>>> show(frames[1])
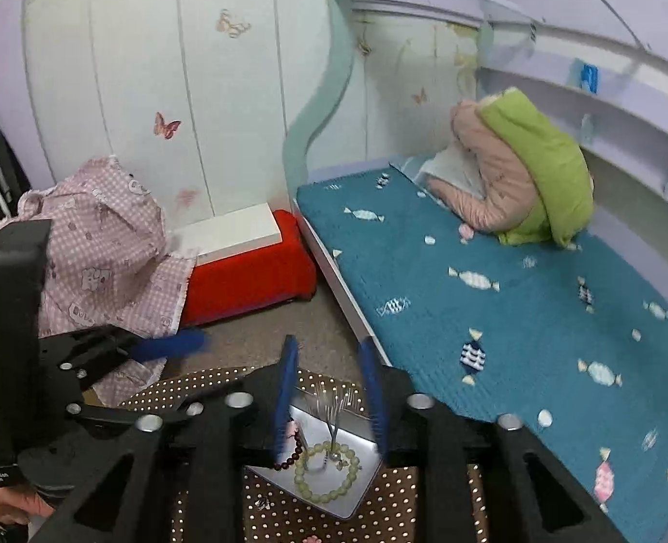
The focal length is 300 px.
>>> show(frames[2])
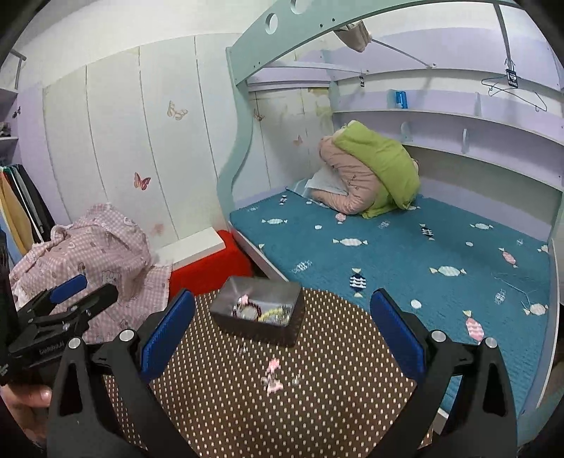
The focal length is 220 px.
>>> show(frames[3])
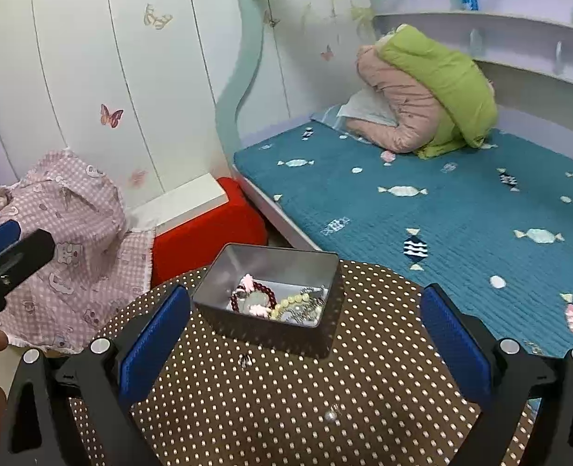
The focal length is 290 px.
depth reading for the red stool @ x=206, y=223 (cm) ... 124.2
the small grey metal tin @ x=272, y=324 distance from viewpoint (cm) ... 25.9
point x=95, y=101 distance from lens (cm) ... 103.2
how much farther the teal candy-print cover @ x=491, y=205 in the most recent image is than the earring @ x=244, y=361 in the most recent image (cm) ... 47.3
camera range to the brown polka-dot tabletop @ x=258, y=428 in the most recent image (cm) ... 23.3
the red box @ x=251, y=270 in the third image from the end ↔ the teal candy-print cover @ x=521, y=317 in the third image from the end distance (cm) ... 99.8
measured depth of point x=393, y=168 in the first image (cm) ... 149.8
